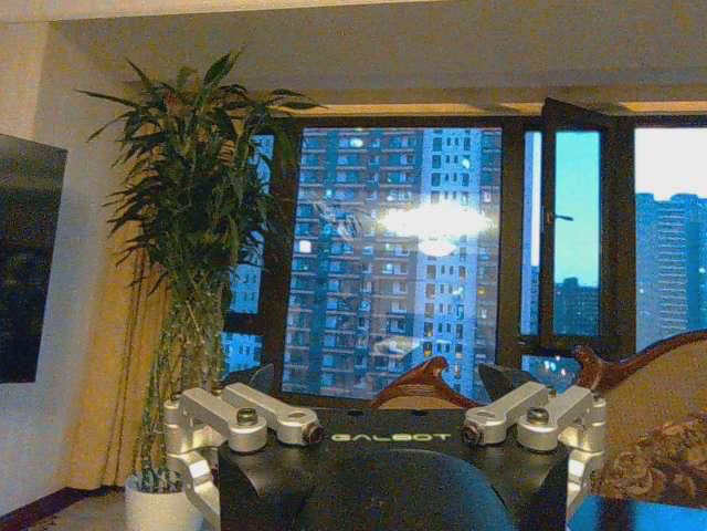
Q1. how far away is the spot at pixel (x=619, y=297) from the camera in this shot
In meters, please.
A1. 2.32

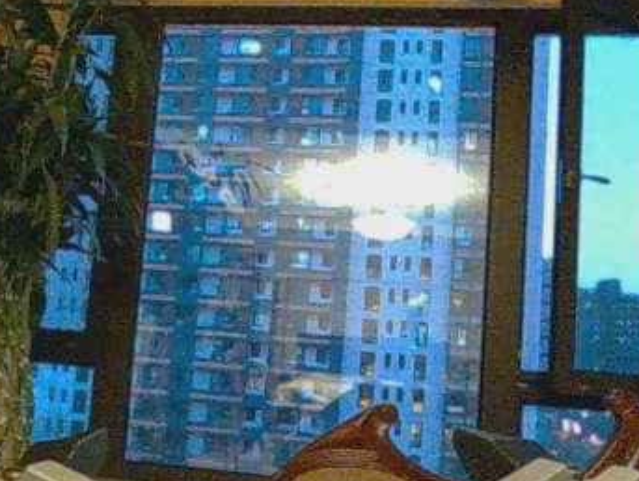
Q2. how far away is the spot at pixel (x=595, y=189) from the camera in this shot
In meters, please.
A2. 2.55

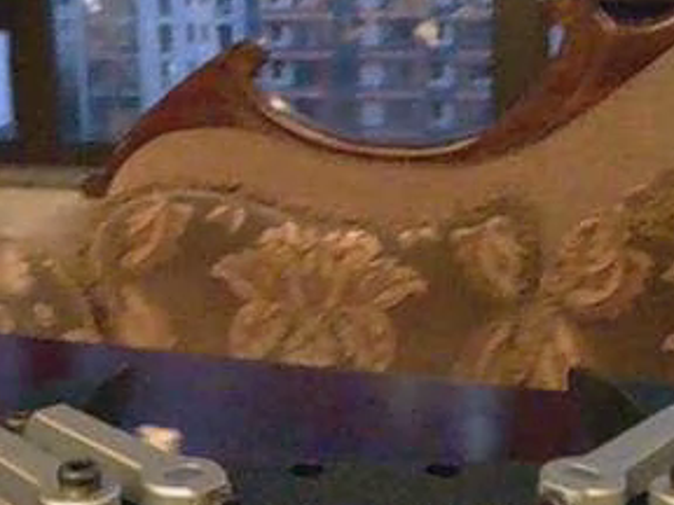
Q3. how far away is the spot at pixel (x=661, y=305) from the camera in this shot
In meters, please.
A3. 1.19

